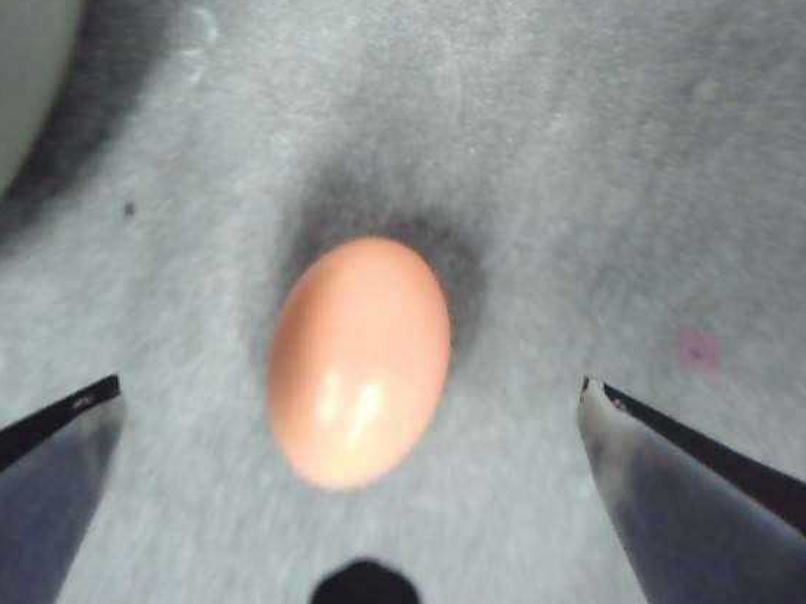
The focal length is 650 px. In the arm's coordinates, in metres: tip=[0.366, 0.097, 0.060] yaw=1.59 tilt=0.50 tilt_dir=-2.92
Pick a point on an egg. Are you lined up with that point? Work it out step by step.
Egg: at (358, 361)
Spot straight below the gripper: (360, 389)
Gap right in the picture ≈ -0.001 m
Gap up in the picture ≈ 0.007 m
Picture right, in the arm's axes = (cos(yaw), sin(yaw)) = (cos(1.59), sin(1.59)) = (-0.019, 1.000)
Picture up, in the arm's axes = (-sin(yaw), cos(yaw)) = (-1.000, -0.019)
Move = gap right · picture right + gap up · picture up = -0.001 · (-0.019, 1.000) + 0.007 · (-1.000, -0.019) = (-0.007, -0.001) m
New position = tip + move = (0.366, 0.097) + (-0.007, -0.001) = (0.359, 0.096) m
Length of the move = √((-0.007)² + (-0.001)²) = 0.007 m
Lined up (within 0.02 m)? 0.007 < 0.02, so yes
